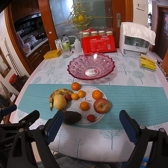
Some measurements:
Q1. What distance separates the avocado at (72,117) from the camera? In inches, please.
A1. about 11.0 in

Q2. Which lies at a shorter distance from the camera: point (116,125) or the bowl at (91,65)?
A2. point (116,125)

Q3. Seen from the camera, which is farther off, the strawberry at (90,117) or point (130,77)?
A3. point (130,77)

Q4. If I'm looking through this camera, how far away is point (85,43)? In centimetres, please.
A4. about 58.6 cm

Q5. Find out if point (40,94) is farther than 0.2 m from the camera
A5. yes

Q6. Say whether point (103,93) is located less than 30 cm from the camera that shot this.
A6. no

